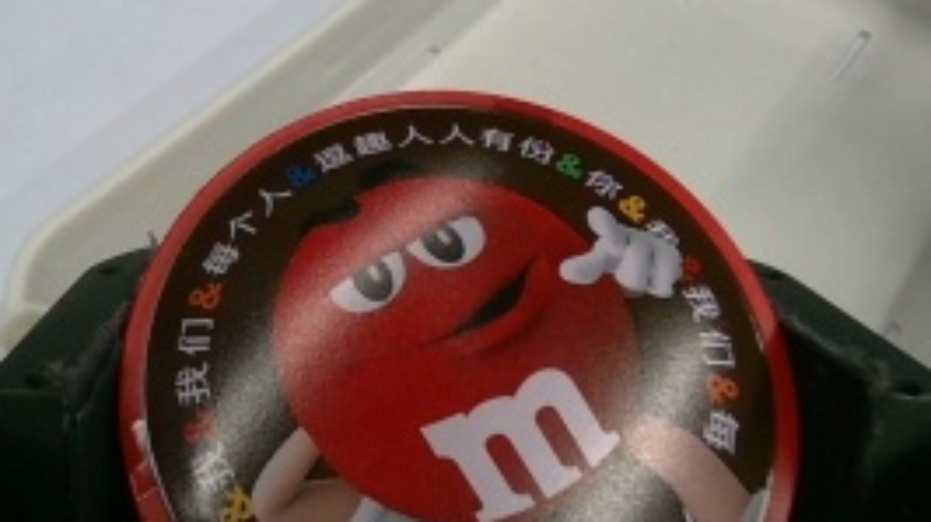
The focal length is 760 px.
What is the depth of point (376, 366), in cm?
7.5
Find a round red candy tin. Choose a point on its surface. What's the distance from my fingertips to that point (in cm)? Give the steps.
Where the fingertips would meet: at (425, 299), depth ≈ 11.4 cm
Round red candy tin: at (460, 429), depth ≈ 7.3 cm
Forward = object depth − fingertip depth = 7.3 − 11.4 = -4.1 cm
Right of the fingertips ≈ 0.0 cm
Down from the fingertips ≈ 1.0 cm
Total distance = √(forward² + right² + down²) = √((-4.1)² + 0.0² + 1.0²) = 4.2 cm
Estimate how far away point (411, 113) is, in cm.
8.7
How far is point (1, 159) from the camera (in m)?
0.26
